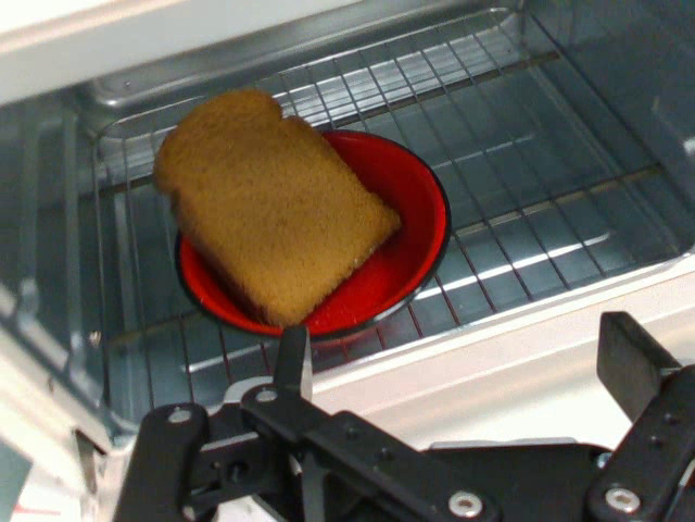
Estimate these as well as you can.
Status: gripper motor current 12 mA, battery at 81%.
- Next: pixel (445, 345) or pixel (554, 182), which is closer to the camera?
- pixel (445, 345)
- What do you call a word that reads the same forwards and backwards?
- A palindrome.
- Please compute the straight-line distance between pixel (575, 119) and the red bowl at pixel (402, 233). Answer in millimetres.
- around 194 millimeters
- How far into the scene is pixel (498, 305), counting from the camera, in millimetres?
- around 415 millimeters
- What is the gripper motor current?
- The gripper motor current is 12 mA.
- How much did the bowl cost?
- Can't tell from the photo.
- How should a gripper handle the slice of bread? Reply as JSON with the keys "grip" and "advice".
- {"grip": "gentle", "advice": "Hold it lightly by its edges so it doesn't get squashed or torn."}
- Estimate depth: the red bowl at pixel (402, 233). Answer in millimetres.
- around 409 millimeters
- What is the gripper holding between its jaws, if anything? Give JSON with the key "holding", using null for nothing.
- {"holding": null}
